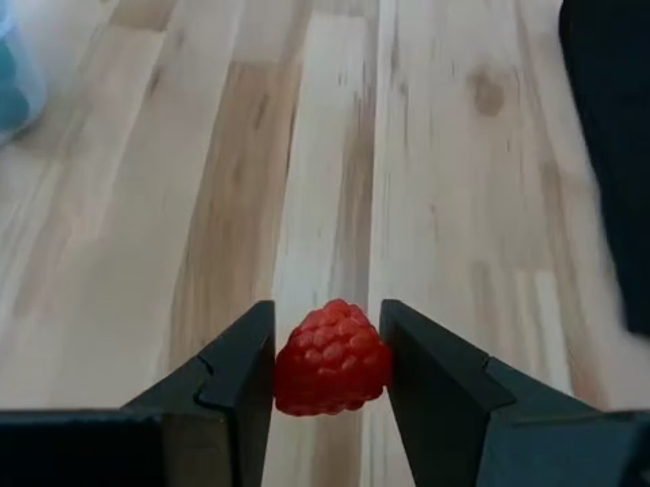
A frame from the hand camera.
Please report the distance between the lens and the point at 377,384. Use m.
0.094
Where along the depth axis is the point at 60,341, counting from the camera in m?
0.181
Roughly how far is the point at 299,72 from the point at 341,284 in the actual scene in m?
0.136
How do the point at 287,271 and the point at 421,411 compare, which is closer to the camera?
point at 421,411
